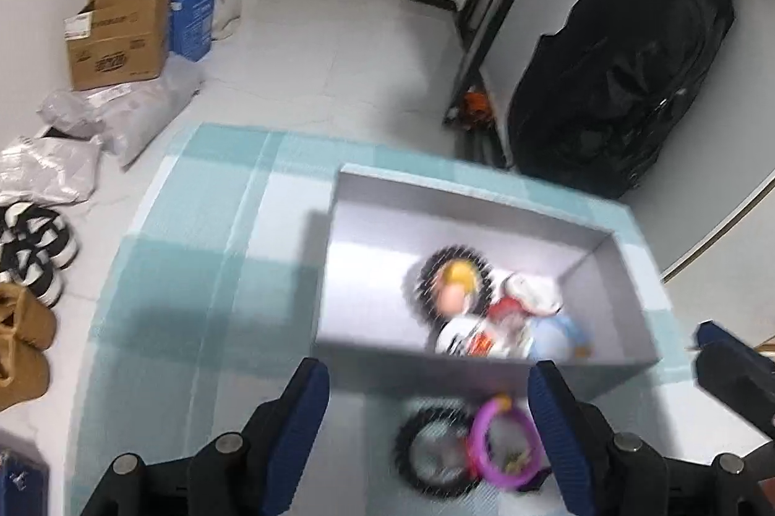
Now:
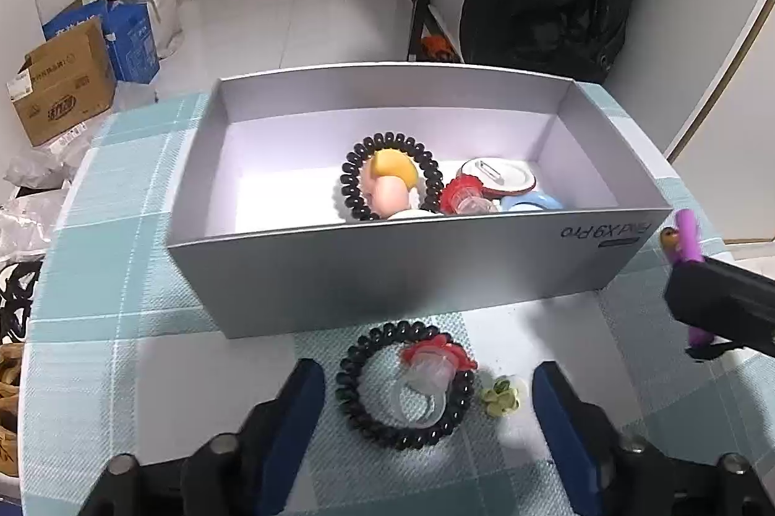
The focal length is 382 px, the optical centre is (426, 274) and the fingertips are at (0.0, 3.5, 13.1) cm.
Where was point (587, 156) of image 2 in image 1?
[607, 298]
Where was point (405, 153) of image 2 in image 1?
[470, 269]
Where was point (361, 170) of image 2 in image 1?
[436, 274]
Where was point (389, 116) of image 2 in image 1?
[461, 228]
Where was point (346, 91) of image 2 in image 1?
[434, 203]
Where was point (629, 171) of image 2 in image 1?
[634, 321]
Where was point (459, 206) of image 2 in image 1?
[502, 320]
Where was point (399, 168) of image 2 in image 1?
[463, 278]
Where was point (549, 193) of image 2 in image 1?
[569, 313]
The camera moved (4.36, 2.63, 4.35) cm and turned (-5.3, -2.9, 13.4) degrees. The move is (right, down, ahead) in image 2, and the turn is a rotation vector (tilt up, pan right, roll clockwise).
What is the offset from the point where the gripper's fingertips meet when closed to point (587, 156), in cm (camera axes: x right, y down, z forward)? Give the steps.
Match in image 1: (607, 298)
Lens distortion: too large to triangulate
Estimated depth: about 17.8 cm
Right of the camera: about 8.4 cm
Down from the camera: about -6.1 cm
Offset = (right, down, depth) - fingertips = (8.4, -6.1, 17.8) - (0.0, 3.5, 13.1) = (8.4, -9.6, 4.7) cm
Would the fingertips close on that exact spot? no
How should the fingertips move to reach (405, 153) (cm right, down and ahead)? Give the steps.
Match in image 1: (470, 269)
Lens distortion: small
With the camera's turn undone = (470, 269) rotated by (5.3, 2.9, -13.4) degrees = (483, 221)
Disparity in x = 483 - 405 = 78 px
Pixels from centre = 483 - 426 = 57 px
Depth = (focal length * move right - pixels from centre * move ahead) / disparity = (382 * 4.36 - 57 * 4.35) / 78 = (1665.52 - 247.95) / 78 = 1417.57 / 78 = 18.2 cm
Right of the camera: about -1.0 cm
Down from the camera: about -6.0 cm
Offset = (right, down, depth) - fingertips = (-1.0, -6.0, 18.2) - (0.0, 3.5, 13.1) = (-1.0, -9.5, 5.1) cm
Would the fingertips close on that exact spot? no
